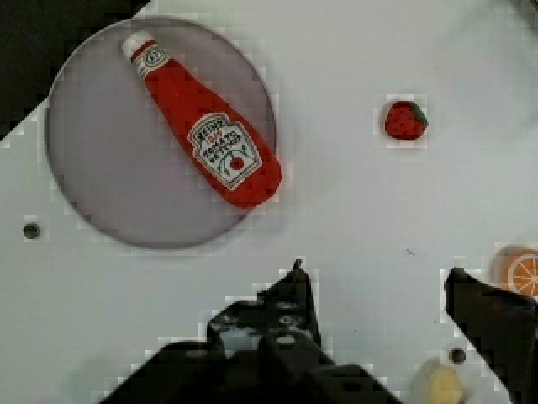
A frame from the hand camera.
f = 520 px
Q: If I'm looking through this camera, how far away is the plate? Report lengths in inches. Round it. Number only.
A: 21
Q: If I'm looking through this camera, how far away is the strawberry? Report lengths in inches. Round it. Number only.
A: 22
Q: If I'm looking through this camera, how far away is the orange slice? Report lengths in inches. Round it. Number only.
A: 22
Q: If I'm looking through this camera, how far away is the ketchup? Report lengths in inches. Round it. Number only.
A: 19
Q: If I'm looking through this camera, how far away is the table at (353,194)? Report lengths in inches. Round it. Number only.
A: 22
